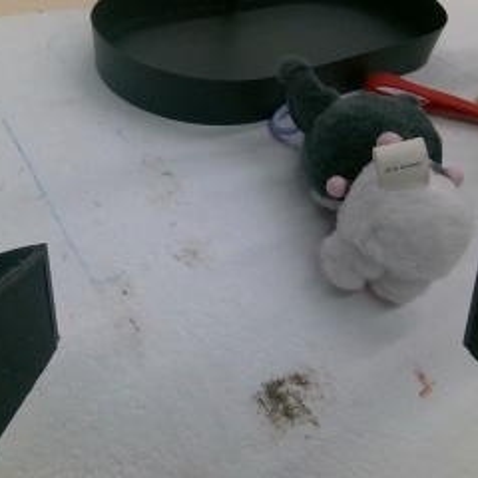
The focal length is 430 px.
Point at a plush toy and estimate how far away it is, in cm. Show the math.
Position in the image: (397, 243)
Endpoints: (349, 191), (453, 265)
Span in pixels = √((453 − 349)² + (265 − 191)²) = 128 px
True span ≈ 4.8 cm
Distance from the camera = focal length × true span / span in pixels = 430 × 4.8 / 128 = 16.1 cm
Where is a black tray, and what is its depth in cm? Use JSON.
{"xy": [190, 54], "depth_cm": 31.4}
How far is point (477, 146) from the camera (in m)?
0.281
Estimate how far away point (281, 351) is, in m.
0.170
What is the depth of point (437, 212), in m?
0.155
